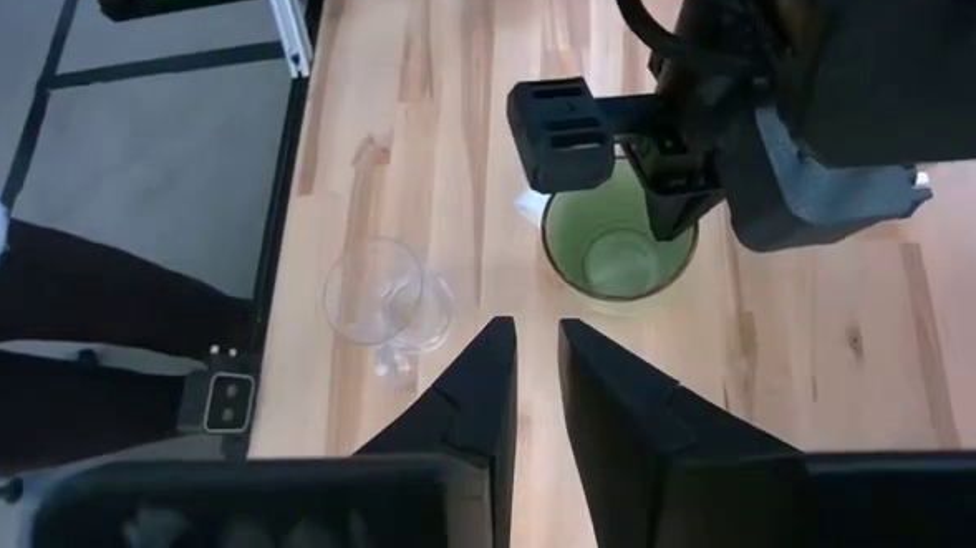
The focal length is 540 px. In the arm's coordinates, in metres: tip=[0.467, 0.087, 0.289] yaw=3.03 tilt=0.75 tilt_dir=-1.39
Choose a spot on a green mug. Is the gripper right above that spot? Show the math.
Green mug: pixel (608, 259)
Going straight down, the gripper lands at: (623, 414)
Gap right in the image ≈ -0.001 m
Gap up in the image ≈ 0.110 m
Image right, in the arm's axes = (cos(yaw), sin(yaw)) = (cos(3.03), sin(3.03)) = (-0.994, 0.111)
Image up, in the arm's axes = (-sin(yaw), cos(yaw)) = (-0.111, -0.994)
Move = gap right × image right + gap up × image up = -0.001 × (-0.994, 0.111) + 0.110 × (-0.111, -0.994) = (-0.011, -0.109) m
Goal = tip + move = (0.467, 0.087) + (-0.011, -0.109) = (0.456, -0.022) m
Distance to move = √((-0.011)² + (-0.109)²) = 0.110 m
Lined up (within 0.02 m)? 0.110 ≥ 0.02, so no
